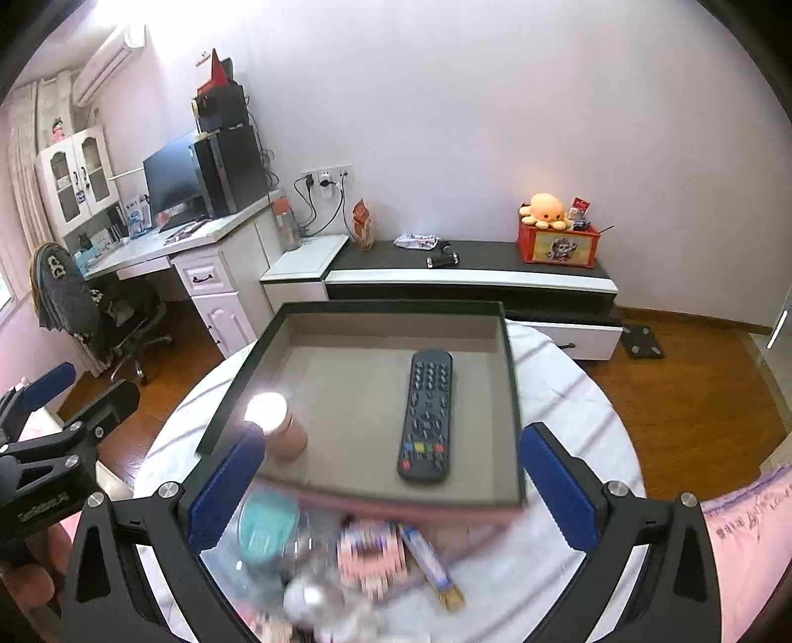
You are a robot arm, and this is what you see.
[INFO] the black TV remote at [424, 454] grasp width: 1.7in
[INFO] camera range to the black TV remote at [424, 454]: 10.0in
